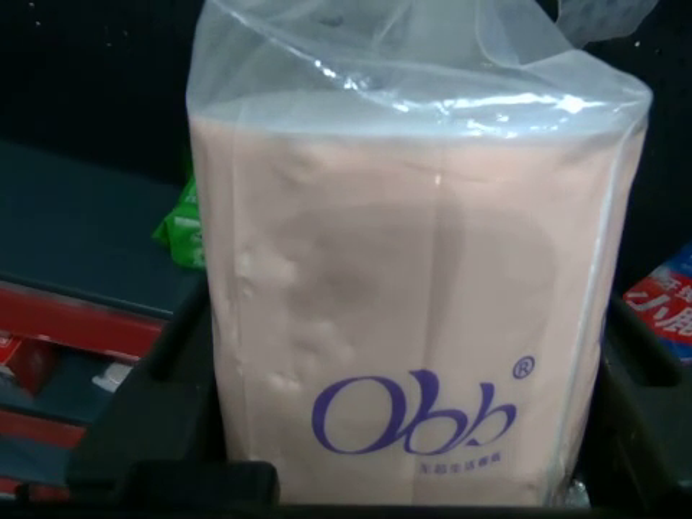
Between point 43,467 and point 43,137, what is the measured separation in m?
0.86

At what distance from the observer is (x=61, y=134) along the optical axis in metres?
0.44

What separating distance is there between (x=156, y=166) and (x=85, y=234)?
0.09 metres

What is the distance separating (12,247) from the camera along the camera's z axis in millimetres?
384

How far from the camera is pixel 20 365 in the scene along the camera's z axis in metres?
0.65

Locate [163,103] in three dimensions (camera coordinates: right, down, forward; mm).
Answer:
(-155, -133, 400)

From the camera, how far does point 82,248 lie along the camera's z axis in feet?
1.31

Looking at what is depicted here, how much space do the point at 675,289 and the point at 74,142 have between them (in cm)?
52.7

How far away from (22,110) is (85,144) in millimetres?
57

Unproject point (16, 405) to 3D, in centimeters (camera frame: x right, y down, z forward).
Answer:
(-48.9, 21.7, 70.3)

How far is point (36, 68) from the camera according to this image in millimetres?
392

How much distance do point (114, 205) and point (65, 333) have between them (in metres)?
0.12

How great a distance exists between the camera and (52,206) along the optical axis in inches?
16.29

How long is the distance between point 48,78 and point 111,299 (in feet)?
0.64

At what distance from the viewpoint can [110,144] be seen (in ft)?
1.44

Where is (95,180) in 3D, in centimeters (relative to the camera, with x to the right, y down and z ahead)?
(-23.3, -7.3, 43.9)

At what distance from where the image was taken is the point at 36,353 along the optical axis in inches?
26.62

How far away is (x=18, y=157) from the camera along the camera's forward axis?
0.43m
